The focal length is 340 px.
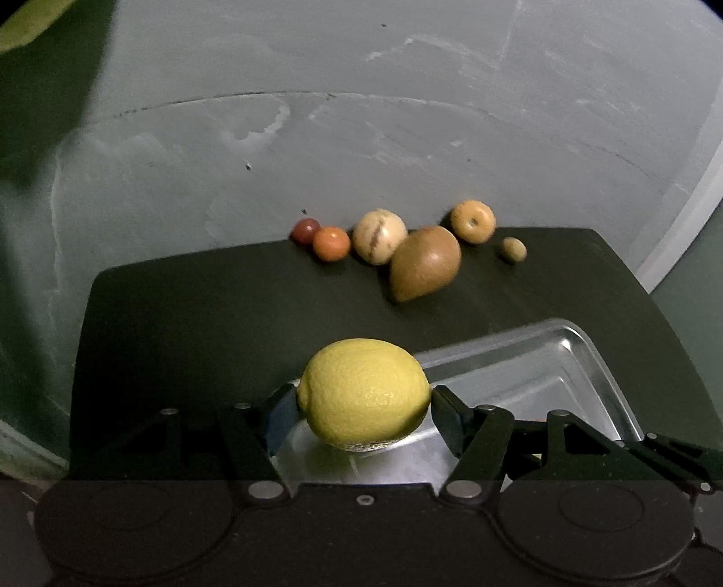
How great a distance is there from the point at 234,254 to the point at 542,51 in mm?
362

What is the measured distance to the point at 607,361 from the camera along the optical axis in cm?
30.0

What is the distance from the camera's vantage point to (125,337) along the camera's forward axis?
22.6 cm

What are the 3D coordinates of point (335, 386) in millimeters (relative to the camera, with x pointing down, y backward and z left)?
(32, -137, 12)

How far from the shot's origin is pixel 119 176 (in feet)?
0.686

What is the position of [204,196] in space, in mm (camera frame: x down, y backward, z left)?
(-95, -259, 136)

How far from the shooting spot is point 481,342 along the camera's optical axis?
263 mm

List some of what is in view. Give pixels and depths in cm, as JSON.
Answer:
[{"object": "metal tray", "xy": [588, 357], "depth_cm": 28.4}, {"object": "dark mat", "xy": [226, 316], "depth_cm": 26.0}]

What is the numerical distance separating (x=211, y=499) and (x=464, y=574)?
47 mm

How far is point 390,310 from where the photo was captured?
0.291 meters

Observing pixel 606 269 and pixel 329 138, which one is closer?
pixel 329 138

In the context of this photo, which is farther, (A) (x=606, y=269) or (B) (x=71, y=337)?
(A) (x=606, y=269)

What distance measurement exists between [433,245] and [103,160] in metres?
0.284

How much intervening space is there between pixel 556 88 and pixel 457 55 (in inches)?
5.32

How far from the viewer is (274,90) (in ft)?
0.688

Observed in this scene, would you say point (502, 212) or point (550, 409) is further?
point (502, 212)

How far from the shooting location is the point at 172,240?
278 mm

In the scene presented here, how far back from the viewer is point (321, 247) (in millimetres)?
298
